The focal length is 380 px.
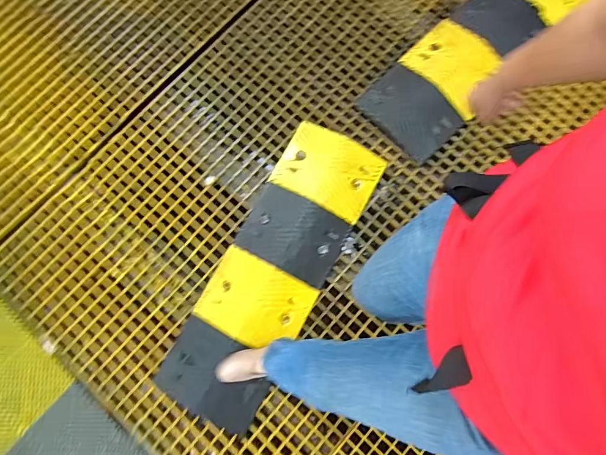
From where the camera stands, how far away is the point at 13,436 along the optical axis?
3.822ft

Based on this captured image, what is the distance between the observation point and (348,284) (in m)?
1.24

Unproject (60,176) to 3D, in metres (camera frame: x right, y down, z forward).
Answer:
(-0.848, -0.177, 1.316)

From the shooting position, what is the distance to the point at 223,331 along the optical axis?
117.2 centimetres

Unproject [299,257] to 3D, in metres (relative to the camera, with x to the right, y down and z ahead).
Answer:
(-0.012, 0.096, 1.212)

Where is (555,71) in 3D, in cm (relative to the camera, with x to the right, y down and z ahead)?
(31.0, -19.2, 46.2)

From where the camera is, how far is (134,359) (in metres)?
1.20

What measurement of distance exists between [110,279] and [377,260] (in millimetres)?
962

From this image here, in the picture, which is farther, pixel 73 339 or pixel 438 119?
pixel 438 119

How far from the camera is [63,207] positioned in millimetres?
1286

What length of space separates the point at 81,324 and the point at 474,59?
5.371 ft

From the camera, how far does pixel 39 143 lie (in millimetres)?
1330

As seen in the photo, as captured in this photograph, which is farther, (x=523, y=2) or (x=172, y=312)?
(x=523, y=2)

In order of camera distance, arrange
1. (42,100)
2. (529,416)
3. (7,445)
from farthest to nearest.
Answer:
1. (42,100)
2. (7,445)
3. (529,416)

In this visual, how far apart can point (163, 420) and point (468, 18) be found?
178.4 centimetres

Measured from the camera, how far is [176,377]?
1.16 metres

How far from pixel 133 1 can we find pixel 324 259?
122.8cm

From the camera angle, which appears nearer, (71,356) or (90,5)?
(71,356)

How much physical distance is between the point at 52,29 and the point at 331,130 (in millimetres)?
1130

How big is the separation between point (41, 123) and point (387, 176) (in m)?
1.24

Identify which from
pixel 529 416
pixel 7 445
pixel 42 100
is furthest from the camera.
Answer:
pixel 42 100

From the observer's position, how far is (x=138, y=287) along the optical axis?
1.25 meters

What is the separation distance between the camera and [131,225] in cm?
127.3
